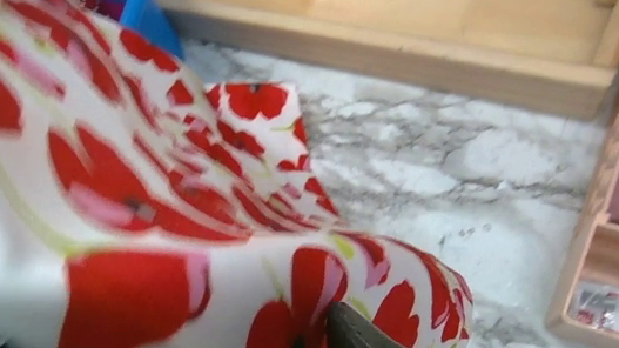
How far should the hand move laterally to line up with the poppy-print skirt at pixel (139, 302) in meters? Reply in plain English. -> The TCP must translate sideways to align with the poppy-print skirt at pixel (139, 302), by 0.014 m left.
